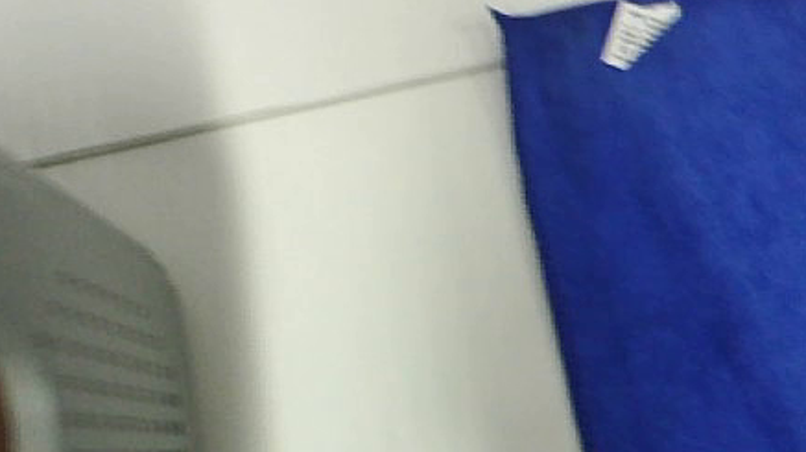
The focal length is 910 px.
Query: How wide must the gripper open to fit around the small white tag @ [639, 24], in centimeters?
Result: 2.2 centimeters
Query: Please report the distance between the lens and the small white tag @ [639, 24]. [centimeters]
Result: 39.6 centimeters
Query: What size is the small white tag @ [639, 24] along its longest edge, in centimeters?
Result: 3.3 centimeters
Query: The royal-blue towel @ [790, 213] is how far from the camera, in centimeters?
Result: 38.1 centimeters
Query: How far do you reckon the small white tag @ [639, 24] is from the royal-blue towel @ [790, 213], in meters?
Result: 0.103 meters
